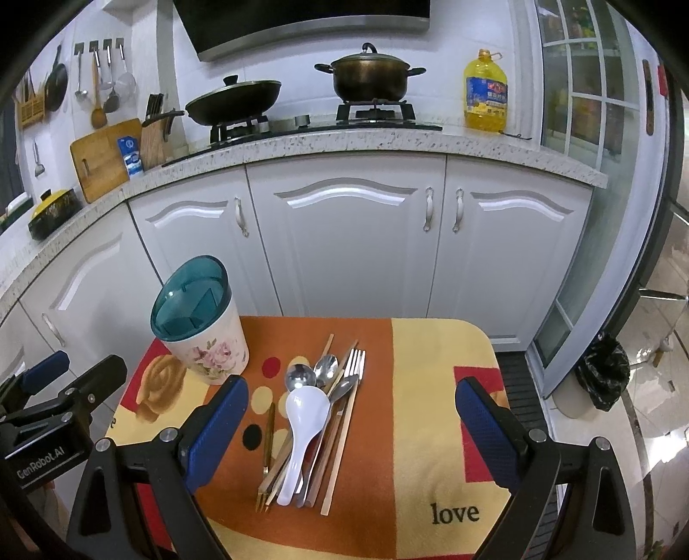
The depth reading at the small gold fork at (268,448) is 27.0 centimeters.
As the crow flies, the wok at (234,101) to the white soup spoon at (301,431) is 82.9 centimeters.
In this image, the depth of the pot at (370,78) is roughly 51.7 centimeters.
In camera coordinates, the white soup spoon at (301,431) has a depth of 26.2 centimeters.
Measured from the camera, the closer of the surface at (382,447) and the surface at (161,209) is the surface at (382,447).
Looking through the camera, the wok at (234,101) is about 54.9 centimeters away.
